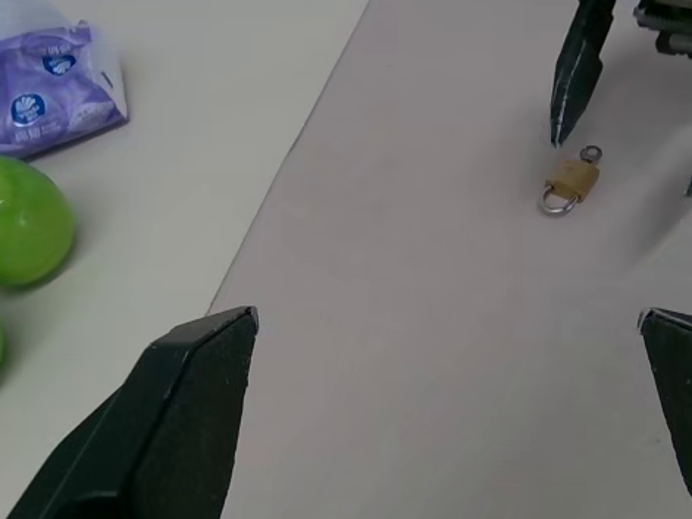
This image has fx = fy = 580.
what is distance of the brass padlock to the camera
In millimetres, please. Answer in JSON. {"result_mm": 292}
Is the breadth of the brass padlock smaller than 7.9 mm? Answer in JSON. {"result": false}
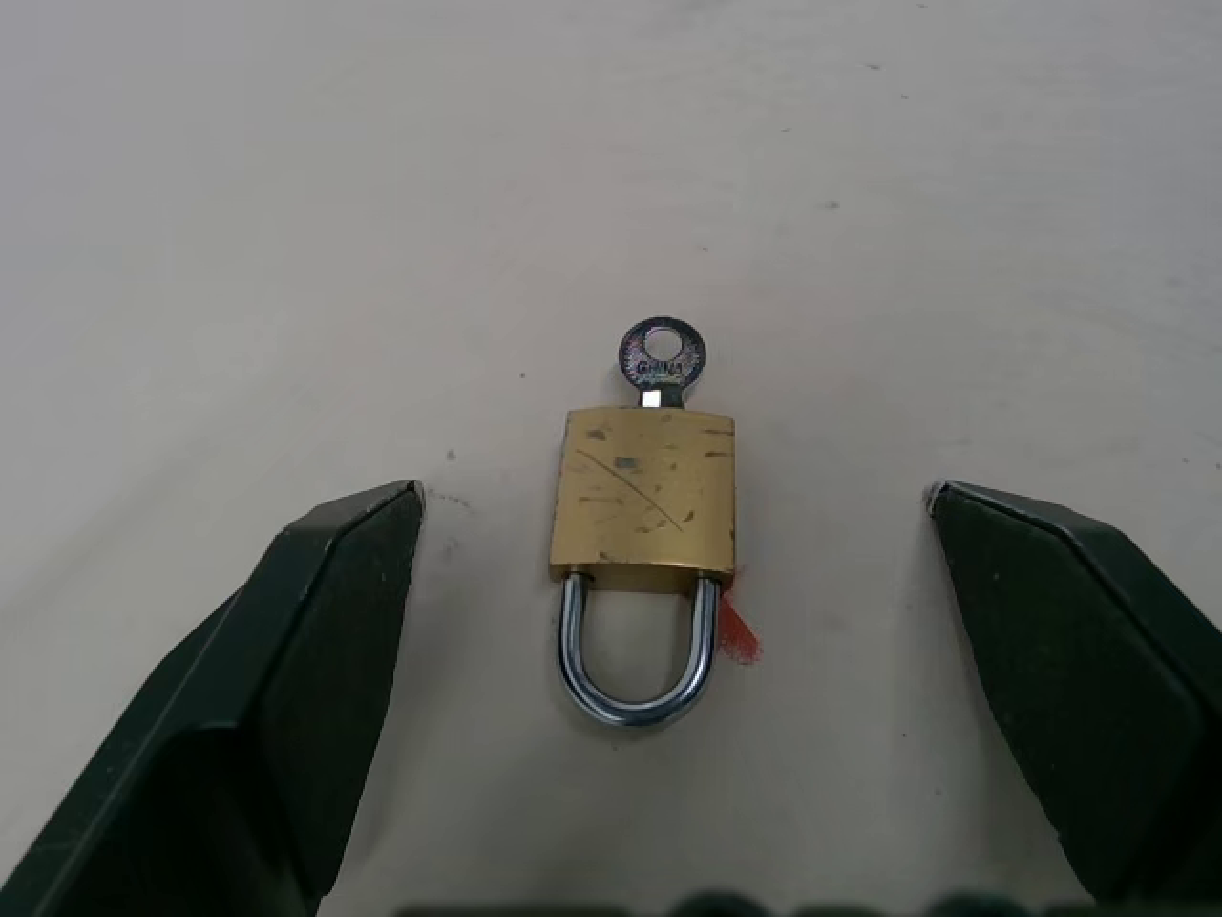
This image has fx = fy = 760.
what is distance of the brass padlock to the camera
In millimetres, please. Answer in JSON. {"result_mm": 96}
